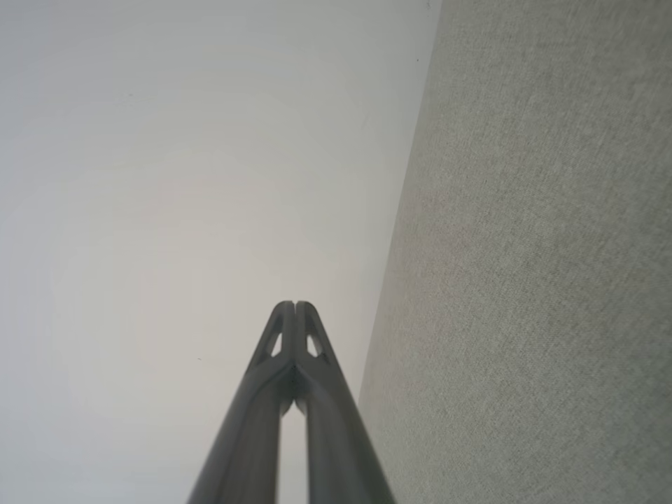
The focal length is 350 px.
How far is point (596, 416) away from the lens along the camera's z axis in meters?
0.153

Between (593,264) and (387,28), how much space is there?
0.442 metres

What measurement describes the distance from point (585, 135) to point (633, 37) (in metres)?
0.037

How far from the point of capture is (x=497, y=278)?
215 mm

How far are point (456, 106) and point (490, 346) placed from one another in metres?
0.174

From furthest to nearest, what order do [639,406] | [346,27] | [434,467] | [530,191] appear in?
[346,27] → [434,467] → [530,191] → [639,406]

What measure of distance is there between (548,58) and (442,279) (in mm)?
159

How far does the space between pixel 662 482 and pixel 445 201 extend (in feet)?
0.655

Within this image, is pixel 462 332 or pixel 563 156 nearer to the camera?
pixel 563 156

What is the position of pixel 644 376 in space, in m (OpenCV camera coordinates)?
(0.111, 0.045, 0.134)

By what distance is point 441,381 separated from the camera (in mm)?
281

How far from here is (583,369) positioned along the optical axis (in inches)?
6.27

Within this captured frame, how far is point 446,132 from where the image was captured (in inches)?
11.35

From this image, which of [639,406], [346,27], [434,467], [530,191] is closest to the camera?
[639,406]

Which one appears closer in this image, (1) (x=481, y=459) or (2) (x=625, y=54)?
(2) (x=625, y=54)

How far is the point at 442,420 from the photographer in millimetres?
278

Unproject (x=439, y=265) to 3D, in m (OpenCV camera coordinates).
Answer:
(0.082, 0.011, 0.290)

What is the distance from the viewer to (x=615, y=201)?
0.475 ft

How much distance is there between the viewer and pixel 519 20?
0.650 ft

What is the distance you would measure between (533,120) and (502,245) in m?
0.068

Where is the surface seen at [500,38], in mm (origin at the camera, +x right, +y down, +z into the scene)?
(98, -127, 215)

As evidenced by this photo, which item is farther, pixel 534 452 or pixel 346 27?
pixel 346 27

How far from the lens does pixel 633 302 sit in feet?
0.454
